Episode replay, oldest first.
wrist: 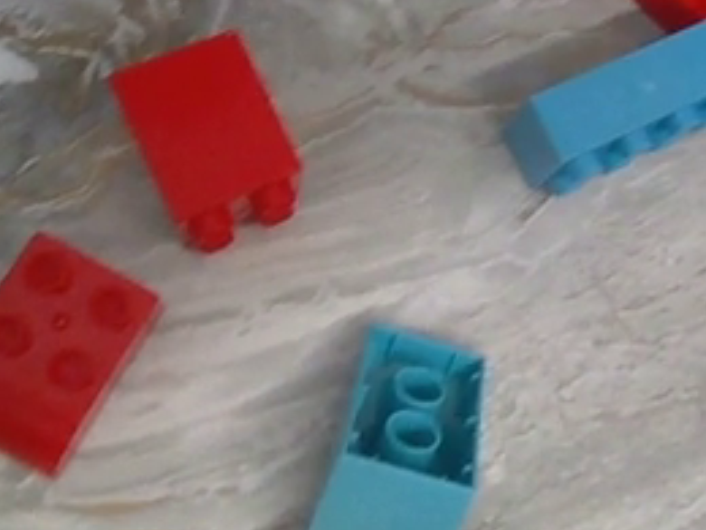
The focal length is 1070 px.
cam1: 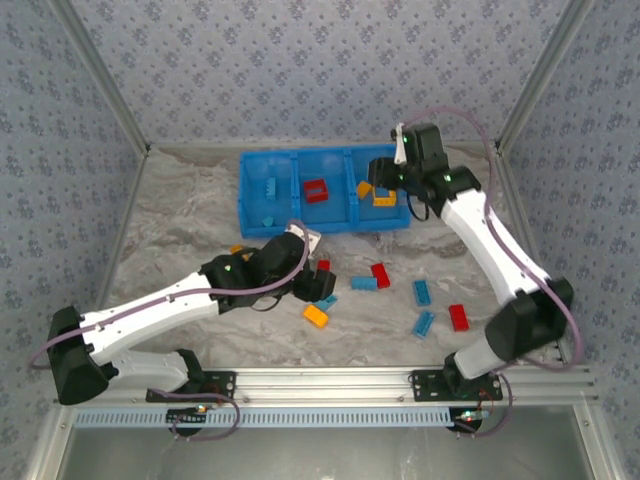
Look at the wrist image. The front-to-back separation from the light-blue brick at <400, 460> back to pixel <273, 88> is 42 mm.
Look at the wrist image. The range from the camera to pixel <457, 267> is 287 mm.
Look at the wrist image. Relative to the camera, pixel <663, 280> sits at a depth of 292 mm.
